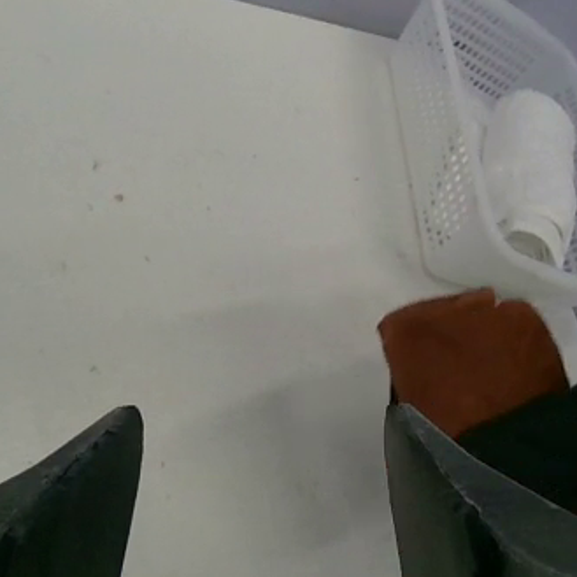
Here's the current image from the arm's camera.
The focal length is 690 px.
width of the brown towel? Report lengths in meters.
0.088 m
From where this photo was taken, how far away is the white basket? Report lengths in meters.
0.770 m
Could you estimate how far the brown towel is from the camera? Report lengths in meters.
0.366 m
